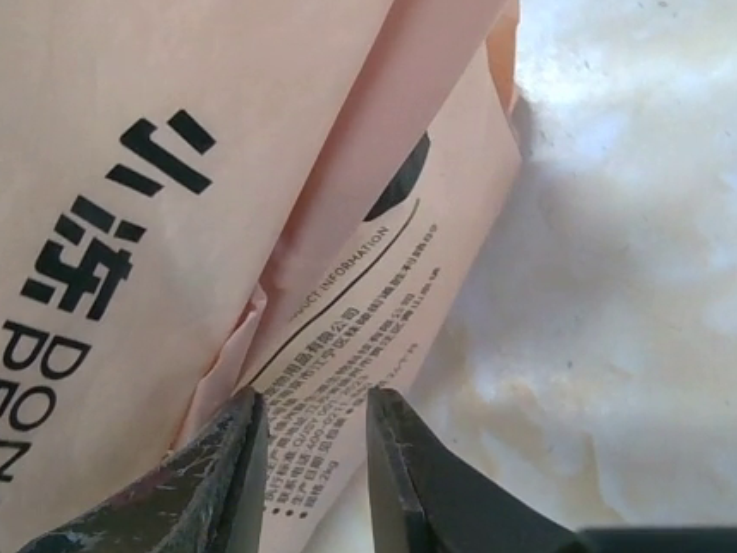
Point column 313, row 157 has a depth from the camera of 128 millimetres.
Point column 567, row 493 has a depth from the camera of 197 millimetres.
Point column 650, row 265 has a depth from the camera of 198 millimetres.
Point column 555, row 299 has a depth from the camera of 205 millimetres.
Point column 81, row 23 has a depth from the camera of 97 millimetres.
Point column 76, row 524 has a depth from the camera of 80 millimetres.
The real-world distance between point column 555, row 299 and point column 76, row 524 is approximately 152 millimetres.
